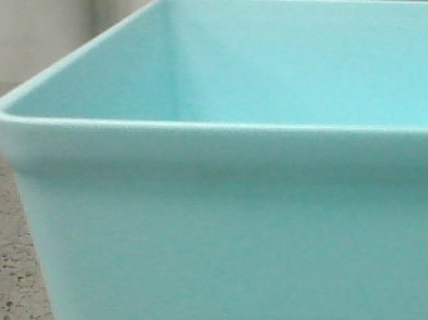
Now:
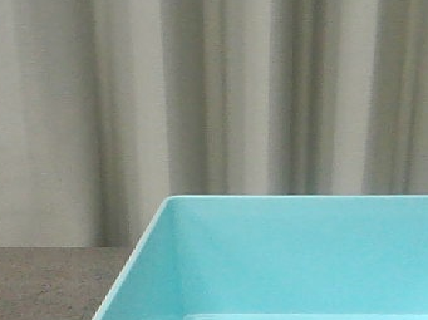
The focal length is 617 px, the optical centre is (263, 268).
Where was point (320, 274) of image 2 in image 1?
[331, 94]
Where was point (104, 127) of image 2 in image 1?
out of view
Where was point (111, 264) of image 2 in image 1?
hidden
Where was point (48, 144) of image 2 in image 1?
out of view
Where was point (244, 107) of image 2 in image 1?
out of view
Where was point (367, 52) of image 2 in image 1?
out of view
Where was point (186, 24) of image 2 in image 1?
out of view
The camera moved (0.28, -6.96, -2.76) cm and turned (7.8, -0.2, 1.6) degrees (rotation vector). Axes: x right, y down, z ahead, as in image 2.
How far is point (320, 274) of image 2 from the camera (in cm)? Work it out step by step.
In image 1: (331, 94)
Lens distortion: small
With the camera's turn undone = (331, 94) rotated by (-7.8, 0.2, -1.6) degrees = (328, 180)
Disparity in y = 180 - 274 = -94 px
Pixels from centre = 180 - 268 = -88 px
Depth = (focal length * move down - pixels from centre * move ahead) / disparity = (617 * (-6.96) - (-88) * (-2.76)) / (-94) = (-4294.32 - 242.88) / (-94) = -4537.2 / (-94) = 48.3 cm
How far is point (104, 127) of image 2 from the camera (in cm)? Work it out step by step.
In image 1: out of view, so can't triangulate
Depth ≈ 65.7 cm
